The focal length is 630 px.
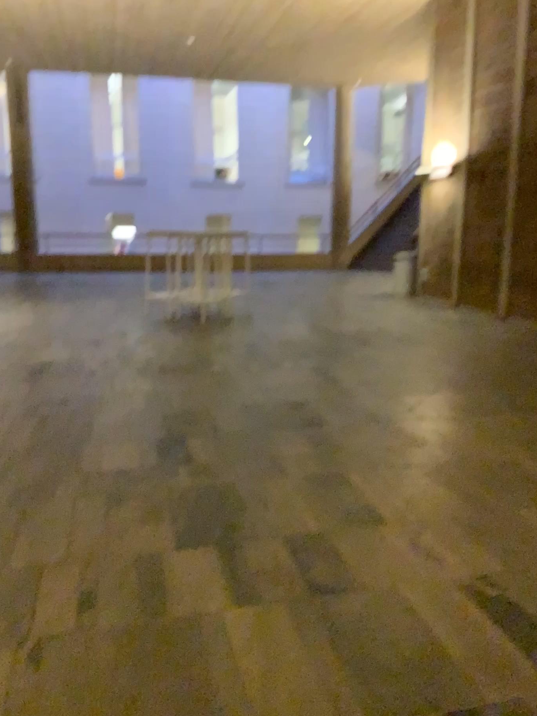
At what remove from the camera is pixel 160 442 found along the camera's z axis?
3.98 meters

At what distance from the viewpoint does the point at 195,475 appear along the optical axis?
137 inches

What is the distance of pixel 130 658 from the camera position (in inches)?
79.0

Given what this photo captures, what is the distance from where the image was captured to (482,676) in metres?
1.93

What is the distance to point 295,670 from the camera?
1.96 metres

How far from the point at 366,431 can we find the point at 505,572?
175 centimetres

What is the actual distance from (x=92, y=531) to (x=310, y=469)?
1.27 metres

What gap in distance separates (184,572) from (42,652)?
618mm

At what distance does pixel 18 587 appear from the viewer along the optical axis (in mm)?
2408

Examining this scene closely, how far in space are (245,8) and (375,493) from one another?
121 inches

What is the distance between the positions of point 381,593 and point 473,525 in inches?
30.5

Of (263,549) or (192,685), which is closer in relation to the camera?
(192,685)

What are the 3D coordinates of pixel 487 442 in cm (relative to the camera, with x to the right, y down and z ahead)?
(138, 54, 403)

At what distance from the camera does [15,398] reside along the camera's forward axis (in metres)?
4.81

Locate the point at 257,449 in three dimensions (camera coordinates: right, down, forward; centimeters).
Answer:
(-7, 56, 390)

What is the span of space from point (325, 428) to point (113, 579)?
6.91 feet

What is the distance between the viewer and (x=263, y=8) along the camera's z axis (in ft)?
13.1

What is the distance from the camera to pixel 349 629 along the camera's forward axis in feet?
7.10

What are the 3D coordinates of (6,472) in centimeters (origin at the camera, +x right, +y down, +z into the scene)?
(-145, 63, 351)
